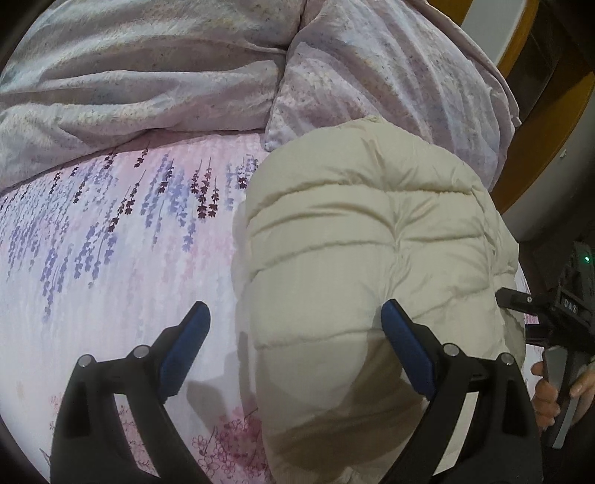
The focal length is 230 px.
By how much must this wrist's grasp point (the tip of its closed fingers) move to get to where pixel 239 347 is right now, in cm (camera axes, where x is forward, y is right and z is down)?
(1.3, -3.9, 3.8)

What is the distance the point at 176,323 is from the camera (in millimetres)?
150

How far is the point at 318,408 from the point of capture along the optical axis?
0.292 ft

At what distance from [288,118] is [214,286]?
9.31 inches

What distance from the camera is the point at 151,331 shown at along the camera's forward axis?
0.140m

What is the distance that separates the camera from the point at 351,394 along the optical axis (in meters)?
0.091

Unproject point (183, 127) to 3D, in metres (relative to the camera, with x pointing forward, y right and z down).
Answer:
(0.261, -0.158, -0.162)

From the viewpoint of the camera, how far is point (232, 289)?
0.182 meters

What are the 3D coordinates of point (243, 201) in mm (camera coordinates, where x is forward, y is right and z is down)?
(237, -57, -44)

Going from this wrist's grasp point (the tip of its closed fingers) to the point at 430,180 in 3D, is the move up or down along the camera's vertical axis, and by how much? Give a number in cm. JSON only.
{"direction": "up", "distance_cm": 8.4}

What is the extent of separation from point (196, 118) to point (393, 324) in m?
0.314

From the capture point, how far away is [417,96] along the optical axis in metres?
0.259

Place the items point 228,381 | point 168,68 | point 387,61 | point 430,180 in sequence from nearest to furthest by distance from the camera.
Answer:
point 228,381, point 430,180, point 168,68, point 387,61

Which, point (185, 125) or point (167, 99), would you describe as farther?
point (185, 125)

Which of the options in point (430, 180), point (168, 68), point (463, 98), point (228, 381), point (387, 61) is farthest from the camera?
point (463, 98)

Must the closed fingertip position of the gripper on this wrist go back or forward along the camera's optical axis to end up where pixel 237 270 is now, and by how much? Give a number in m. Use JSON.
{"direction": "forward", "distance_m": 0.063}

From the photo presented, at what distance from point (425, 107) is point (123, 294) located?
446 millimetres

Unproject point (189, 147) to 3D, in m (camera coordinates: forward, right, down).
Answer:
(0.261, -0.142, -0.126)

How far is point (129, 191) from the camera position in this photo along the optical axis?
203mm

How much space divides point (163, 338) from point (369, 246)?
4.44 inches

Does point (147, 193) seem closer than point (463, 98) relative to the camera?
Yes

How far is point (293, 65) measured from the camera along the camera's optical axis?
25.3 cm

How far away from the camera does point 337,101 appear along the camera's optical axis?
0.853ft

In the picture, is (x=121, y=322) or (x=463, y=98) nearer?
(x=121, y=322)

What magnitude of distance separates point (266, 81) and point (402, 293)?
1.037 feet

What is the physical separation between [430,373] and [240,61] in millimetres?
365

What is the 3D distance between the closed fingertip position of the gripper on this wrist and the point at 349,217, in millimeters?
59
